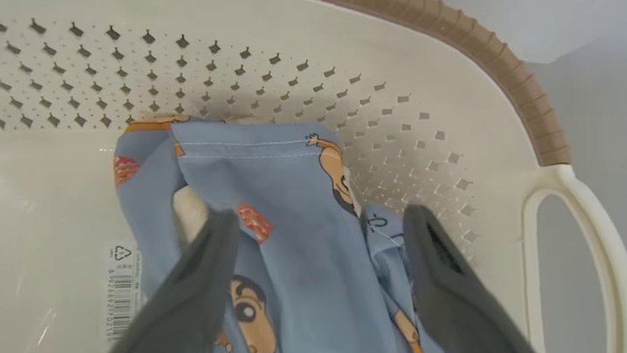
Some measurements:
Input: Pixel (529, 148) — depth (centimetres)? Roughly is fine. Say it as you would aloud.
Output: fifteen centimetres
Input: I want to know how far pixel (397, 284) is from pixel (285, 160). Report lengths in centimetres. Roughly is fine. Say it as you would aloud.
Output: six centimetres
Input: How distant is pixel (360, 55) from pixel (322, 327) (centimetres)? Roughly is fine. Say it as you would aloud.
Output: ten centimetres
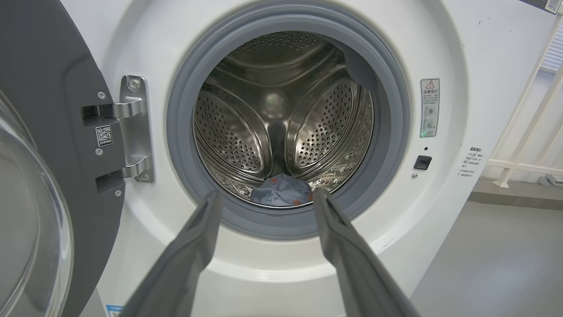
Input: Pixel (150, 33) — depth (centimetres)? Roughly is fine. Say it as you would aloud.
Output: twenty-four centimetres
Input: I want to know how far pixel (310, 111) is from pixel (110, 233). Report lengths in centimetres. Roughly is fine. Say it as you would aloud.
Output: fifty-one centimetres
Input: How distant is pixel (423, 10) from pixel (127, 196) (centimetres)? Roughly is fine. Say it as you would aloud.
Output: forty-four centimetres
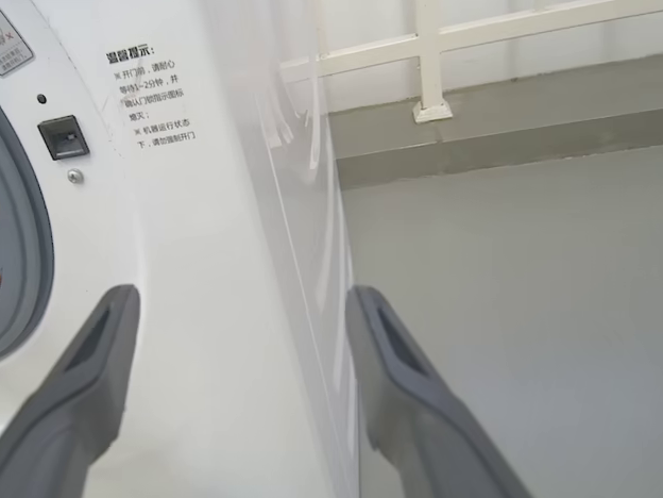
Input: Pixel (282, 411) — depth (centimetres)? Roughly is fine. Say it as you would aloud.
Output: thirty-two centimetres
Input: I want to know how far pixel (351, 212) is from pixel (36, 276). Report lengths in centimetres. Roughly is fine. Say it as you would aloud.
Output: seventy-three centimetres
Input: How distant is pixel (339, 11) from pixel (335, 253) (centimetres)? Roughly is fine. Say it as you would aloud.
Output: fifty-nine centimetres
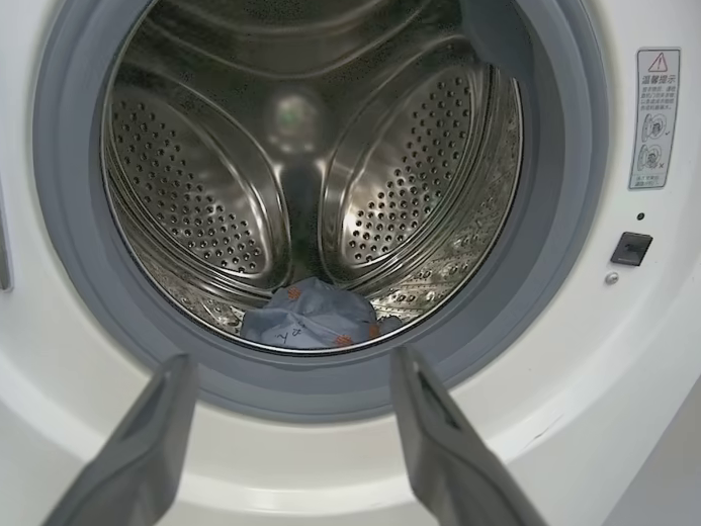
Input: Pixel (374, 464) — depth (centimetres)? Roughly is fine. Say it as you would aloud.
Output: thirty-nine centimetres
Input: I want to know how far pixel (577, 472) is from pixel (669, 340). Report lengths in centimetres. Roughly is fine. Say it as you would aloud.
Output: thirteen centimetres
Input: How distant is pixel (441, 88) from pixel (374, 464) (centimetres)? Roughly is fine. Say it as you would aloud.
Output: forty-two centimetres
